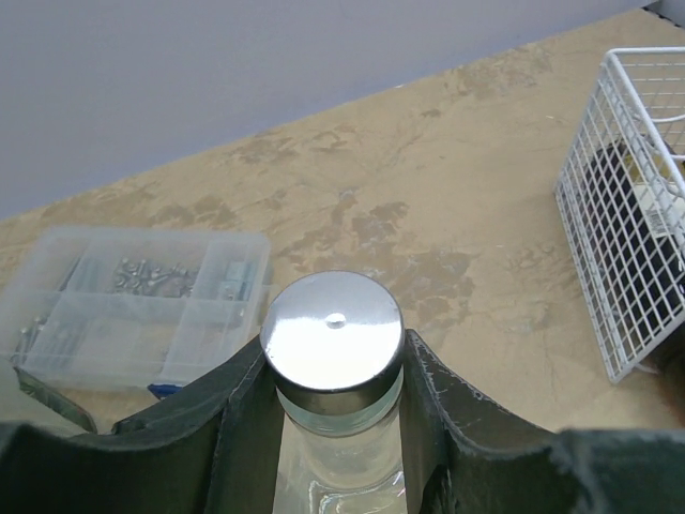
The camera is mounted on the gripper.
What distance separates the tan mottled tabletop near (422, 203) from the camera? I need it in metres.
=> Somewhere near 0.456m.
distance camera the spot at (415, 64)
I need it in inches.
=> Close to 22.9in.
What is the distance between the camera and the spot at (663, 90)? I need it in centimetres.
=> Somewhere near 53.6cm.
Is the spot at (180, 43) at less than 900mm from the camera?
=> yes
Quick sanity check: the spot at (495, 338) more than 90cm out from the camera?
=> no
